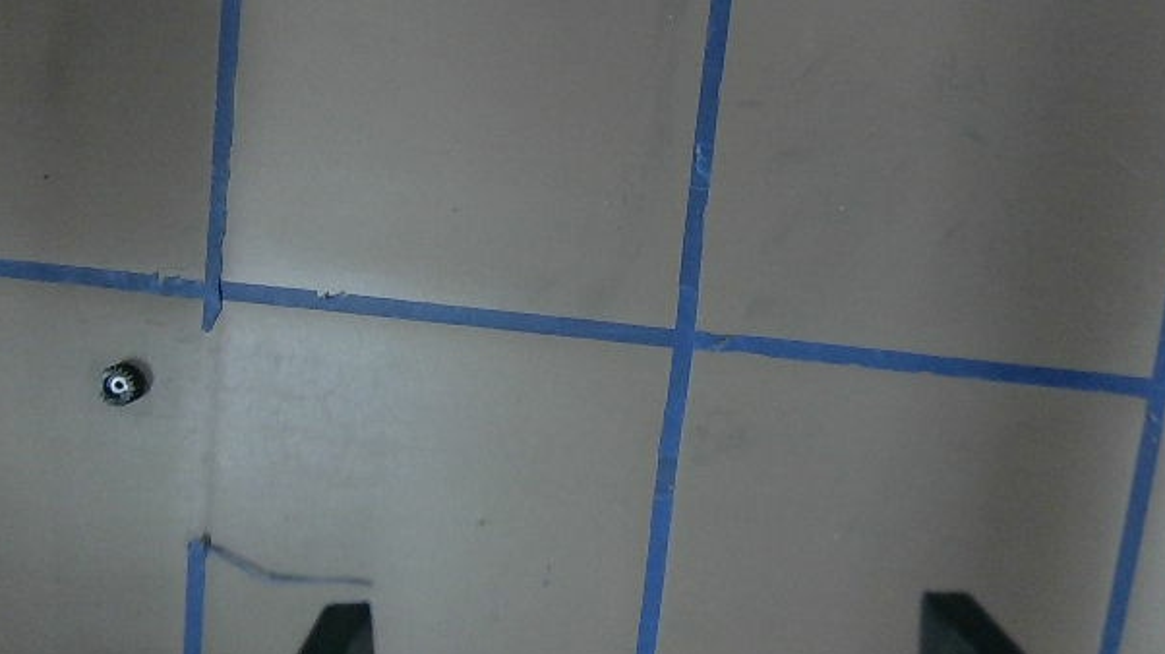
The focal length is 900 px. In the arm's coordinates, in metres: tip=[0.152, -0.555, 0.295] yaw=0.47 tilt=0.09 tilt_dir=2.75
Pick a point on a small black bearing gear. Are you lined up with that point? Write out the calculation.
Small black bearing gear: at (126, 386)
Spot straight below the gripper: (635, 379)
Error right in the picture ≈ -0.266 m
Error up in the picture ≈ 0.002 m
Picture right, in the arm's axes = (cos(yaw), sin(yaw)) = (cos(0.47), sin(0.47)) = (0.892, 0.453)
Picture up, in the arm's axes = (-sin(yaw), cos(yaw)) = (-0.453, 0.892)
Move = error right * picture right + error up * picture up = -0.266 * (0.892, 0.453) + 0.002 * (-0.453, 0.892) = (-0.238, -0.119) m
Goal = tip + move = (0.152, -0.555) + (-0.238, -0.119) = (-0.086, -0.674) m
Length of the move = sqrt((-0.238)^2 + (-0.119)^2) = 0.266 m
Lined up (within 0.02 m)? 0.266 >= 0.02, so no
